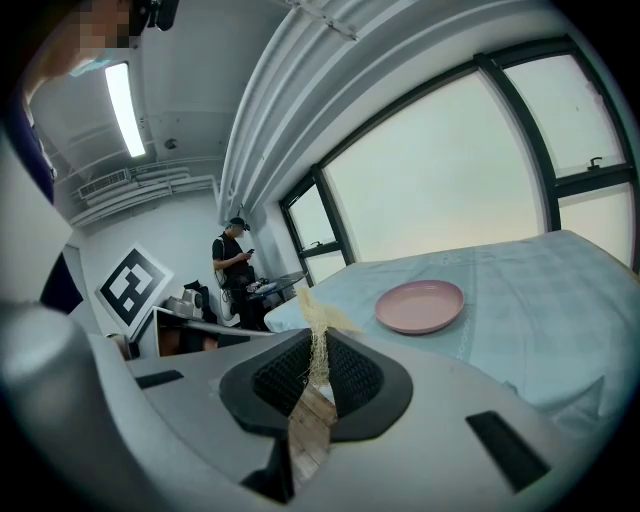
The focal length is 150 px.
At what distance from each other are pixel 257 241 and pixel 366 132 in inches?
94.82

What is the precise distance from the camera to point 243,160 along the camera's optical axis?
1.338m

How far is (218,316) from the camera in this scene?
225.7 centimetres

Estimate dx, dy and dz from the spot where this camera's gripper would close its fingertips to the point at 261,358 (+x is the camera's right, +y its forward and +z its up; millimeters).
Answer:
(-20, -48, 4)

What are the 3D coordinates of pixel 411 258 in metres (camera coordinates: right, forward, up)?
(0.544, 0.810, -0.028)

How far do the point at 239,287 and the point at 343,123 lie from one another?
6.178ft

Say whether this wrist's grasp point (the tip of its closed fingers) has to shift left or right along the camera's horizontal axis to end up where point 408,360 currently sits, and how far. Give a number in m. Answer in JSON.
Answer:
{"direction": "right", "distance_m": 0.047}

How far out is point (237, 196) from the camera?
1.904 meters

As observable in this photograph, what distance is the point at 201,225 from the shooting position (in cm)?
233.3

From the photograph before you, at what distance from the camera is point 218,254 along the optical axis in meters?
1.569

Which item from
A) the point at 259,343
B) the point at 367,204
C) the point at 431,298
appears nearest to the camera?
the point at 259,343

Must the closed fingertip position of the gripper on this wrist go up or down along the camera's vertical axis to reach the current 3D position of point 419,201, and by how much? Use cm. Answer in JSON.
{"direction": "up", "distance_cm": 44.6}

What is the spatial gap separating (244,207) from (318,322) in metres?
2.907

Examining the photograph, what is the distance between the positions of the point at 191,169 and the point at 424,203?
344.9 cm

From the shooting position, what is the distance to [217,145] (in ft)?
6.869

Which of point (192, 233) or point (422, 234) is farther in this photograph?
point (192, 233)

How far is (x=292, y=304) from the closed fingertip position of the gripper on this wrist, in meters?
0.726

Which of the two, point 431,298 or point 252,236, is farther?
point 252,236

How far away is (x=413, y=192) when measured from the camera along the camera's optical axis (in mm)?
986

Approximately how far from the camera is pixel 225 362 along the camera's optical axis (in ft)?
0.161

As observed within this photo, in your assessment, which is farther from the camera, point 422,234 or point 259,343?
point 422,234

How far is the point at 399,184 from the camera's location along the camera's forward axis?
3.428ft

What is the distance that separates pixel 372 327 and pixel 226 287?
181.1 centimetres

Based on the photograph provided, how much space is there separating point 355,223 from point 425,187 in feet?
2.417

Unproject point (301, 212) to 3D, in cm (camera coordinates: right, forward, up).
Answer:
(-25.2, 204.3, 57.5)

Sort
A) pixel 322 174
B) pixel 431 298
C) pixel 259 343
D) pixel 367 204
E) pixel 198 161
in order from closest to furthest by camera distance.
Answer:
pixel 259 343 → pixel 431 298 → pixel 367 204 → pixel 322 174 → pixel 198 161

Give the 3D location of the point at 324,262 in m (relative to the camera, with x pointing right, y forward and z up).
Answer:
(0.067, 2.033, -0.119)
